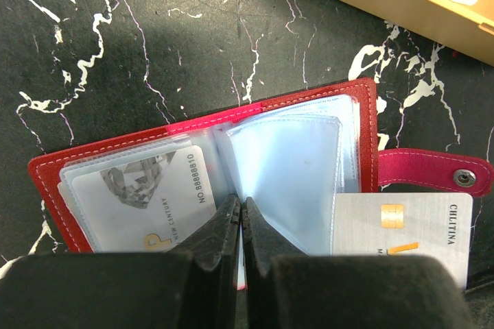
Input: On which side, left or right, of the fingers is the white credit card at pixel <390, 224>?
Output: right
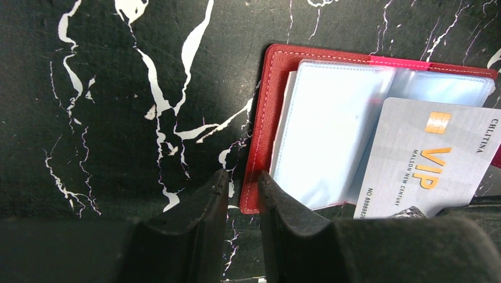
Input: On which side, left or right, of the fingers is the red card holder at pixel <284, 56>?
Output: right
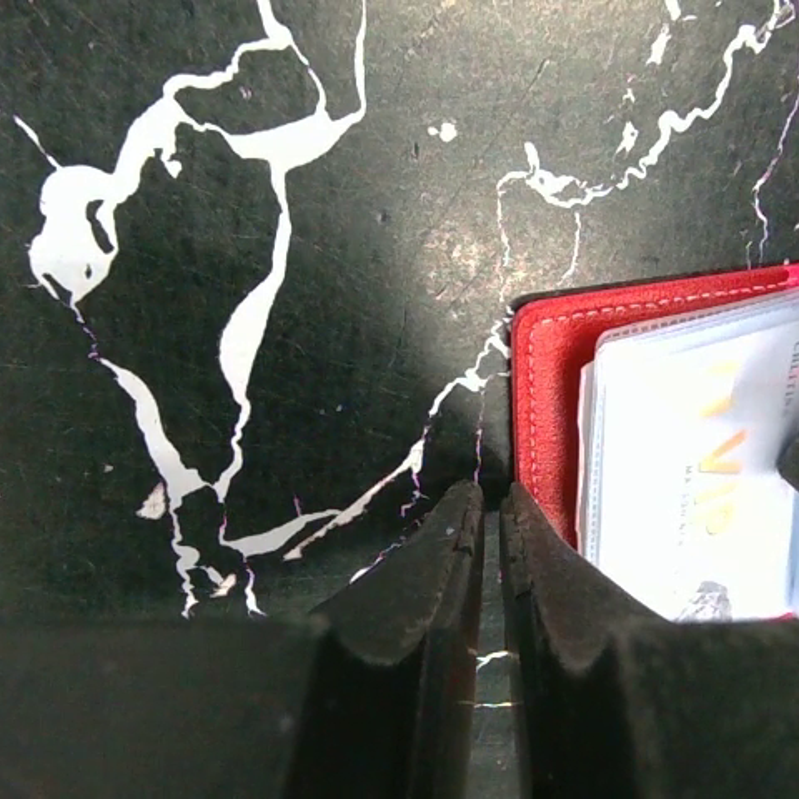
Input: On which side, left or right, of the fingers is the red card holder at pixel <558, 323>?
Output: right
